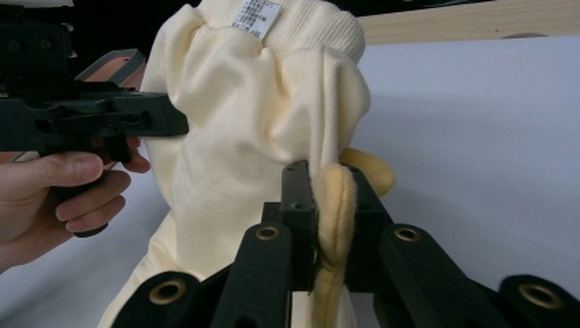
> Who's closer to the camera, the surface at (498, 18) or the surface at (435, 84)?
the surface at (435, 84)
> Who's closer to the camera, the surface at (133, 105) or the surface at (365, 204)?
the surface at (365, 204)
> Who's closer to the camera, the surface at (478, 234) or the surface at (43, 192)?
the surface at (478, 234)
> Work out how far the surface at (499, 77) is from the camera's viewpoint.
21.3 centimeters
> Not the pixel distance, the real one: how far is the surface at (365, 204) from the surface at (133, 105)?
14.5 centimeters
